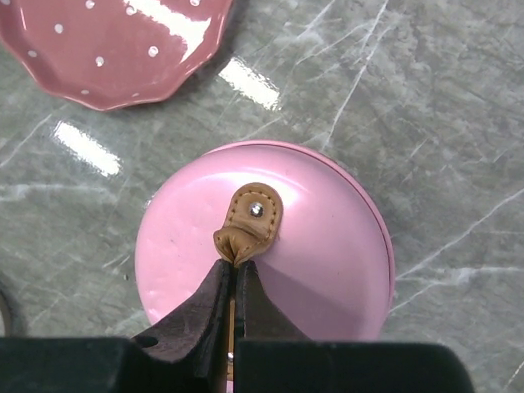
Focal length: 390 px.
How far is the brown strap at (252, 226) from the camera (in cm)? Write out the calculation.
Real size ≈ 2.0 cm
Opposite edges: (227, 214), (274, 237)
Size in pixels = √((274 − 227)² + (237 − 214)²) = 52 px
Depth = focal length × real size ÷ size in pixels = 390 × 2.0 ÷ 52 = 15.0 cm
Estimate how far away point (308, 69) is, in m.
0.296
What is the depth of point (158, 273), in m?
0.163
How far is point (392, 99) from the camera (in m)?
0.292
